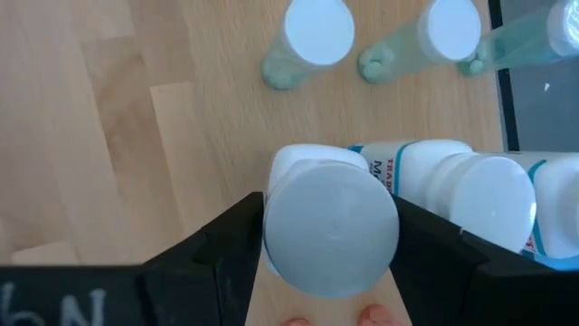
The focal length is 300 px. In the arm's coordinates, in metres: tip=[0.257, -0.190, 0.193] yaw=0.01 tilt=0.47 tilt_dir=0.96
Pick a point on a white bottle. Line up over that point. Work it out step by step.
White bottle: at (330, 237)
Where the gripper would land: (318, 213)
Offset right in the picture: about -0.007 m (measured in the arm's xy plane; from this camera angle, the point appears right of the landing spot)
Offset up in the picture: about -0.003 m
Picture right, in the arm's axes = (cos(yaw), sin(yaw)) = (cos(0.01), sin(0.01)) = (1.000, 0.010)
Picture up, in the arm's axes = (-sin(yaw), cos(yaw)) = (-0.010, 1.000)
Move = offset right * picture right + offset up * picture up = -0.007 * (1.000, 0.010) + (-0.003) * (-0.010, 1.000) = (-0.007, -0.003) m
New position = tip + move = (0.257, -0.190) + (-0.007, -0.003) = (0.250, -0.193) m
Length of the move = sqrt((-0.007)^2 + (-0.003)^2) = 0.008 m
Lined up already (within 0.02 m)? 0.008 < 0.02, so yes
